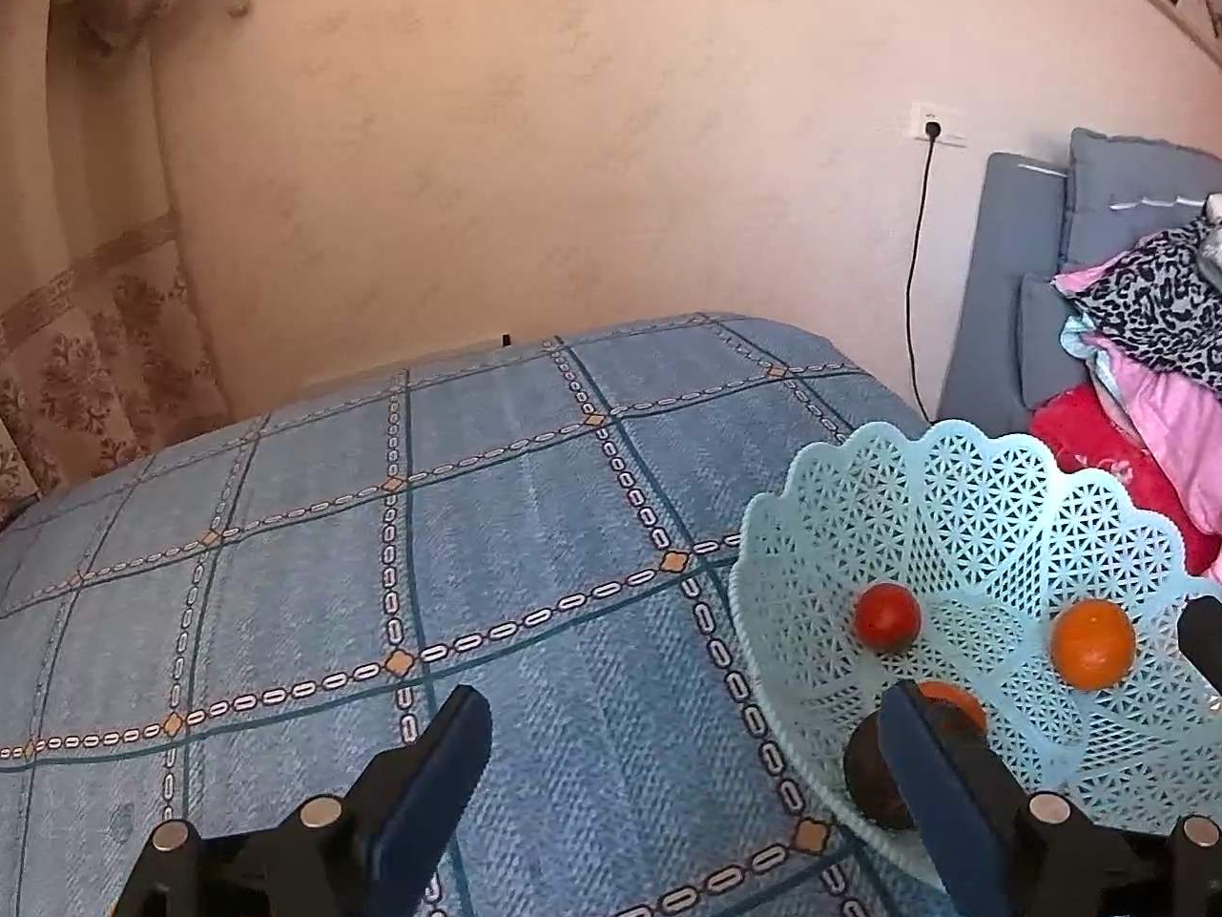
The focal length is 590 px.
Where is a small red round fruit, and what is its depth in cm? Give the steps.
Pixel: (886, 616)
Endpoints: (886, 582), (886, 655)
Size in the image = 655 - 582 = 73 px
Real size ≈ 2.8 cm
Distance = focal length × real size / size in the image = 590 × 2.8 / 73 = 22.6 cm
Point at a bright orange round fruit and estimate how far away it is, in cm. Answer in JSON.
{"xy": [1093, 645], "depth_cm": 18.7}
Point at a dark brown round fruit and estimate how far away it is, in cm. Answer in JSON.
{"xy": [868, 777], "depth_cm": 13.7}
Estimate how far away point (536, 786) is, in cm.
18.6
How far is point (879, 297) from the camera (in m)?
1.250
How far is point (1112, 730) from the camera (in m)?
0.183
